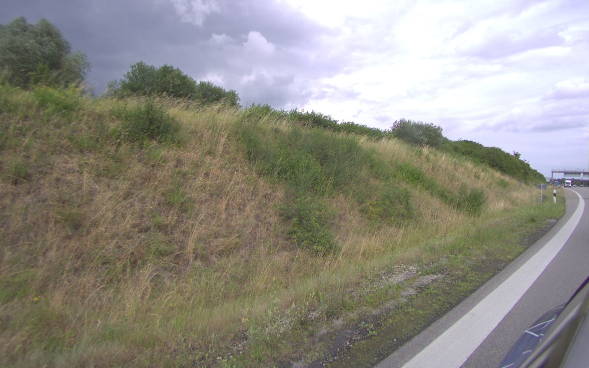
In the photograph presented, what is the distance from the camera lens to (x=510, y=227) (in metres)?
9.49

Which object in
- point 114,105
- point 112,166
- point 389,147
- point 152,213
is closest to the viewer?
point 152,213

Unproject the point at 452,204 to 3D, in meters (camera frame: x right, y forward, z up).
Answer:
(8.31, 15.60, -1.17)

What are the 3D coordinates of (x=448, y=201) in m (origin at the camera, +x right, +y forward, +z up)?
(8.25, 15.94, -1.05)

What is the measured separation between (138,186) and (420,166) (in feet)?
59.7

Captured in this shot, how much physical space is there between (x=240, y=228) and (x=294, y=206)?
5.61 ft

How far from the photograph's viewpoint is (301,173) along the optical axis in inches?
328

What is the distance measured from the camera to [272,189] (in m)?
8.95

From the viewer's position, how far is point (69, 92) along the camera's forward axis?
823 cm

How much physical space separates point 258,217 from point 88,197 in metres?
3.63

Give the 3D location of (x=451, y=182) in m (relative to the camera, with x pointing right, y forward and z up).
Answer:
(10.57, 20.00, -0.12)

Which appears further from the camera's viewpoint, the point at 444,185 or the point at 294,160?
the point at 444,185

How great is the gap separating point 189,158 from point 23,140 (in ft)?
11.3

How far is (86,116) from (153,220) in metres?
3.91

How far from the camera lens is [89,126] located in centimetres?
771

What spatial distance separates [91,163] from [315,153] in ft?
26.1

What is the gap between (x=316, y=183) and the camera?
32.9 feet

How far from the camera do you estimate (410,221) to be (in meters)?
11.0

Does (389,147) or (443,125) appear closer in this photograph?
(389,147)

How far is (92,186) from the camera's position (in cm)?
611

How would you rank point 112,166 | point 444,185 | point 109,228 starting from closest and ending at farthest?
point 109,228 → point 112,166 → point 444,185

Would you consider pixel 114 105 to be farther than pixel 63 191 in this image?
Yes

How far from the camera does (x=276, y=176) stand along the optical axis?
9.60m
